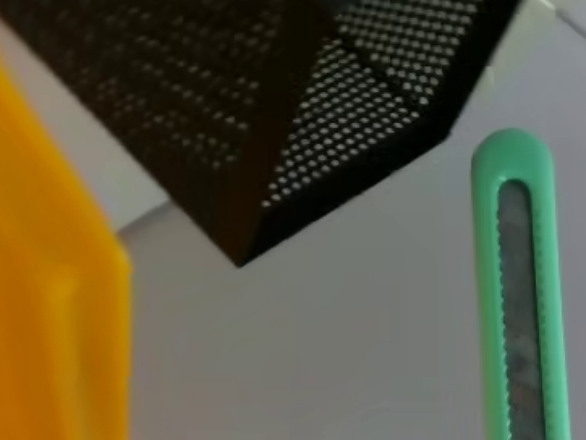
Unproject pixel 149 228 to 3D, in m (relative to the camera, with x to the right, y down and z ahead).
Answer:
(-0.061, 0.004, 0.418)

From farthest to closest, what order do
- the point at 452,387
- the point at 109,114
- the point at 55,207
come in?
the point at 452,387 > the point at 109,114 > the point at 55,207

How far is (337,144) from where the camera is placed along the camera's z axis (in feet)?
0.743

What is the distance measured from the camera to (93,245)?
0.131 meters

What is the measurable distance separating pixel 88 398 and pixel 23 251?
0.155ft

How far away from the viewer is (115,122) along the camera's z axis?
0.212 meters

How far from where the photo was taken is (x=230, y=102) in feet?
0.584

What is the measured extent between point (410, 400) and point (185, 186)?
0.219 meters

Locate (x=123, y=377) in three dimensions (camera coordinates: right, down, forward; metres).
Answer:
(-0.029, 0.027, 0.166)

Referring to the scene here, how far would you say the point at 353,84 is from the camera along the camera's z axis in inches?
9.03

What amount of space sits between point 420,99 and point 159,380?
19.3 cm

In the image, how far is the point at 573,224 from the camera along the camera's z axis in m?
0.452

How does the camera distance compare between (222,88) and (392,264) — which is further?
(392,264)

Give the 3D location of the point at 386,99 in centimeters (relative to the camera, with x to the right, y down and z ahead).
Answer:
(2.2, -2.9, 23.4)

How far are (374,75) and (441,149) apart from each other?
0.782 ft

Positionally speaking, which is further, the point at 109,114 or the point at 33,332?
the point at 109,114

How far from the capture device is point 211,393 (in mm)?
382

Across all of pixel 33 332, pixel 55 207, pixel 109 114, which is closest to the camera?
pixel 55 207

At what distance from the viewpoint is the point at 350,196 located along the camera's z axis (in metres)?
0.225

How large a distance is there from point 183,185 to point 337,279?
22.3 centimetres

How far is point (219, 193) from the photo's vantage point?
193 mm

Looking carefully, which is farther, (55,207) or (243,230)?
(243,230)

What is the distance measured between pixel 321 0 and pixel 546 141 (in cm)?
34.6
